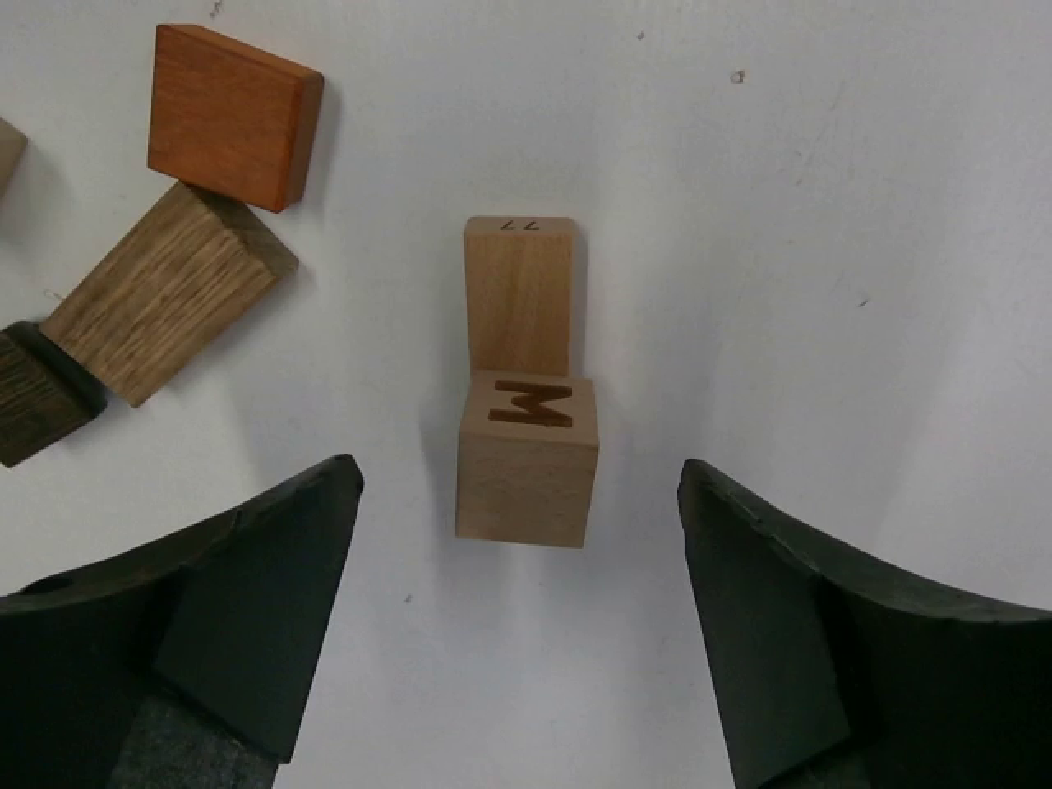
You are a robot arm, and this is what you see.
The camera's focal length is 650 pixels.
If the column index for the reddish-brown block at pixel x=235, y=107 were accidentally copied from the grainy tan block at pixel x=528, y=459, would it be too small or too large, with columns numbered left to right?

Too large

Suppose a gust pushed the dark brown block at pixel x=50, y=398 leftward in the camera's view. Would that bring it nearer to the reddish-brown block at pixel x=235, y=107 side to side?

No

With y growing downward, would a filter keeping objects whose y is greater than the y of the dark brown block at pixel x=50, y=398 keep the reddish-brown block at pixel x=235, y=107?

No

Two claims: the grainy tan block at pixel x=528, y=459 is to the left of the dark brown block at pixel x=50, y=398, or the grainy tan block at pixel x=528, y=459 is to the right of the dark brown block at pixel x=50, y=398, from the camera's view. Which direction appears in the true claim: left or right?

Right

